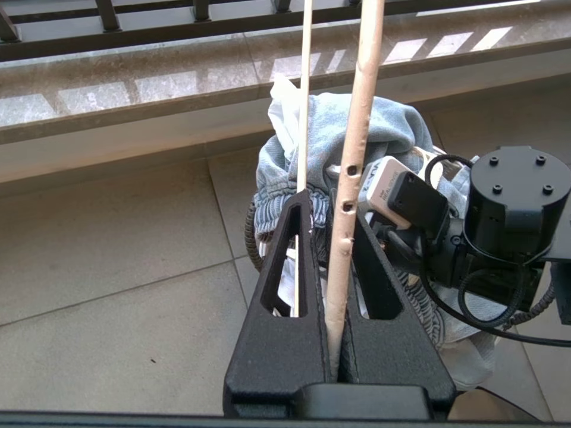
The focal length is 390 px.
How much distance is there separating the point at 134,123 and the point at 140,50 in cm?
11.8

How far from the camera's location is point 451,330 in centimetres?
44.8

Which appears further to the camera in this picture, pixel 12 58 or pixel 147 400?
pixel 147 400

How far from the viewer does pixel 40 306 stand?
0.75 metres

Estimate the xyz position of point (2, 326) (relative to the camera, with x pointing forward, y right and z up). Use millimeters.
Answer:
(726, -538, -213)

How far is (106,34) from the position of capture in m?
0.55

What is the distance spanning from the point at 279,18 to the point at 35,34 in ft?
1.15

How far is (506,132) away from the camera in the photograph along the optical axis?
42.49 inches

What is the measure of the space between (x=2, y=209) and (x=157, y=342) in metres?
0.41

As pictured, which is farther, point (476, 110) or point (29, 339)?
point (476, 110)

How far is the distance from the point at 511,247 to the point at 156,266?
70.1cm

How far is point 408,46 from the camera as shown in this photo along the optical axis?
72.5 centimetres

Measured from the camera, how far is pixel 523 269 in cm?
26.7

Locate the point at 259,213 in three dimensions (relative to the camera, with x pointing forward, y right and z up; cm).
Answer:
(42.2, -2.8, 0.1)

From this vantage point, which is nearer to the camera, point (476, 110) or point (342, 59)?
point (342, 59)

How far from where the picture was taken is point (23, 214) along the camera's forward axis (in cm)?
77.4

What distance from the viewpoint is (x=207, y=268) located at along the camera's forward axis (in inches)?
32.67

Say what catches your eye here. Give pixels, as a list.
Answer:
- hanger (358, 89)
